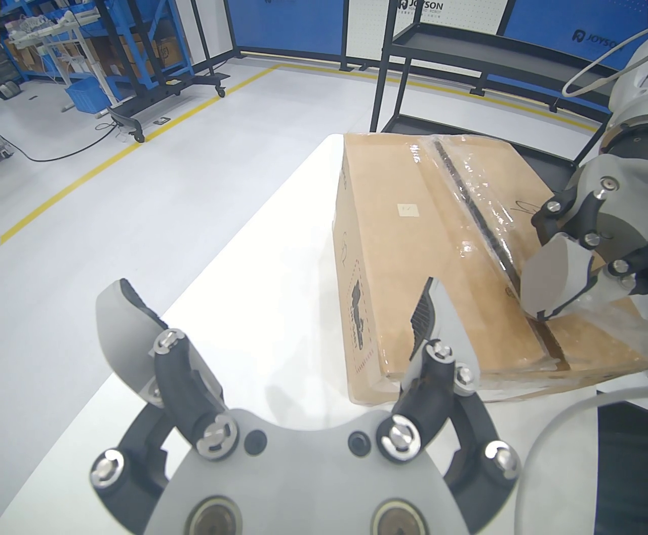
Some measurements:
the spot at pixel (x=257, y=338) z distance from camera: 33 cm
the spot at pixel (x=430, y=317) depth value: 9 cm
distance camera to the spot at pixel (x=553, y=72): 58 cm
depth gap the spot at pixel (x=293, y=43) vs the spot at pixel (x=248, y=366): 239 cm
